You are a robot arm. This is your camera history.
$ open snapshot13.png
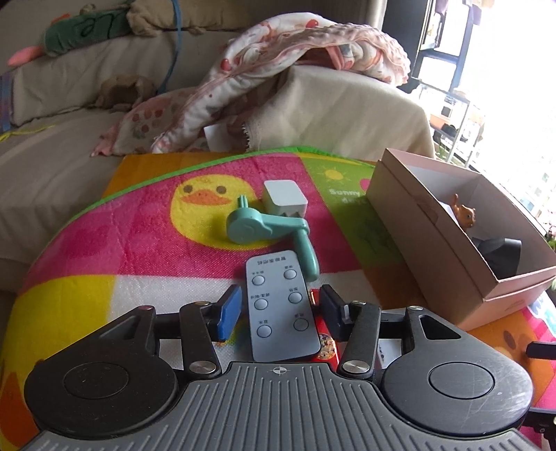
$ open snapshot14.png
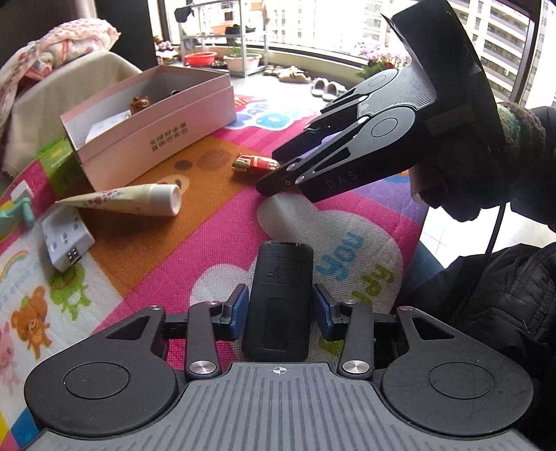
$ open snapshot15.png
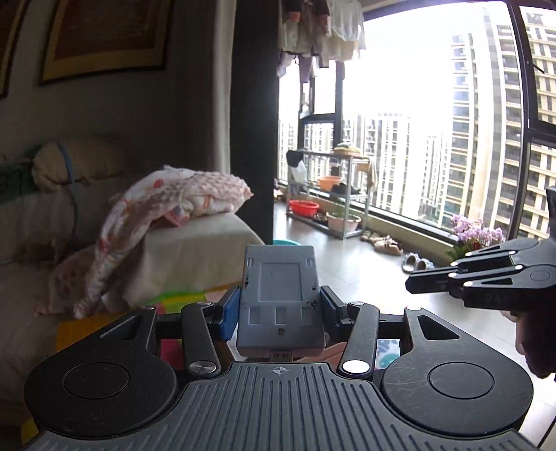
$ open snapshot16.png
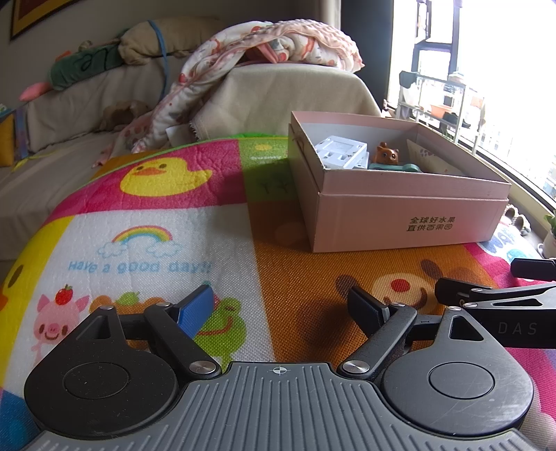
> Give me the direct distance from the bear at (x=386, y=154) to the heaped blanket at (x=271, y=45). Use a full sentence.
A straight line from the bear at (x=386, y=154) to the heaped blanket at (x=271, y=45) would be 302 mm long.
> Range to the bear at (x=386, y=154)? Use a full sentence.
The camera is separated from the bear at (x=386, y=154) by 284 mm.
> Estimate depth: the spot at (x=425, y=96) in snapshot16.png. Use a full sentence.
The picture puts the spot at (x=425, y=96) in snapshot16.png at a depth of 2103 mm.
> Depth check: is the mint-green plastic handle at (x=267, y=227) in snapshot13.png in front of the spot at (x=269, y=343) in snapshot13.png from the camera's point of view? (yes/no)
No
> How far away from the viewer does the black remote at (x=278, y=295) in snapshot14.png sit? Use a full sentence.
The camera is separated from the black remote at (x=278, y=295) in snapshot14.png by 141 mm.
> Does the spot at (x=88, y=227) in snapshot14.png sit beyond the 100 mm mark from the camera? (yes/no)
Yes
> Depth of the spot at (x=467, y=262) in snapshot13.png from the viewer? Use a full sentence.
The spot at (x=467, y=262) in snapshot13.png sits 148 mm from the camera.
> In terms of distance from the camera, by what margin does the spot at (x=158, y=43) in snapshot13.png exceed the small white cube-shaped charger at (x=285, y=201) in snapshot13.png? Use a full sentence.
Relative to the camera, the spot at (x=158, y=43) in snapshot13.png is deeper than the small white cube-shaped charger at (x=285, y=201) in snapshot13.png by 431 mm.
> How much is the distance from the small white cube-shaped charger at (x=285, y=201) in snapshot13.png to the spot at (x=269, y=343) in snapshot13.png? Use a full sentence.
The 3D distance between the small white cube-shaped charger at (x=285, y=201) in snapshot13.png and the spot at (x=269, y=343) in snapshot13.png comes to 134 mm.
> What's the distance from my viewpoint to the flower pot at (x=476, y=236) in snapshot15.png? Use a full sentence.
The distance from the camera to the flower pot at (x=476, y=236) in snapshot15.png comes out to 1283 mm.
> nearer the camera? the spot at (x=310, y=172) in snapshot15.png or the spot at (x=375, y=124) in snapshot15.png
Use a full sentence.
In the comparison between the spot at (x=310, y=172) in snapshot15.png and the spot at (x=375, y=124) in snapshot15.png, the closer to the camera is the spot at (x=375, y=124) in snapshot15.png.
